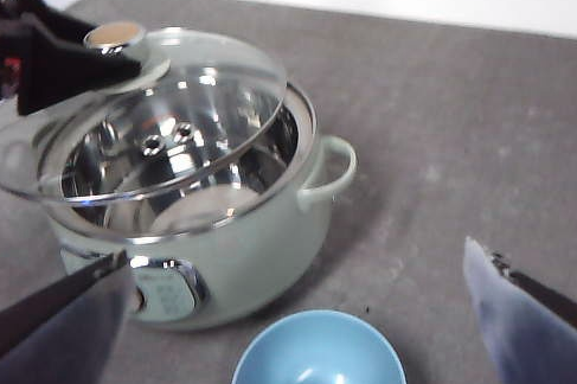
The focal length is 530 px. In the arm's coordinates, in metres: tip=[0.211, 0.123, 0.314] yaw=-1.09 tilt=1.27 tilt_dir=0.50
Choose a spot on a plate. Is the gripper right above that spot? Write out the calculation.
Plate: pixel (318, 377)
Spot straight below the gripper: below the image
Error right in the image ~ -0.004 m
Error up in the image ~ 0.130 m
Image right, in the arm's axes = (cos(yaw), sin(yaw)) = (cos(-1.09), sin(-1.09)) = (0.462, -0.887)
Image up, in the arm's axes = (-sin(yaw), cos(yaw)) = (0.887, 0.462)
Move = error right * image right + error up * image up = -0.004 * (0.462, -0.887) + 0.130 * (0.887, 0.462) = (0.113, 0.064) m
Goal = tip + move = (0.211, 0.123) + (0.113, 0.064) = (0.324, 0.187) m
Length of the move = sqrt(0.113**2 + 0.064**2) = 0.130 m
Lined up (within 0.02 m)? 0.130 >= 0.02, so no
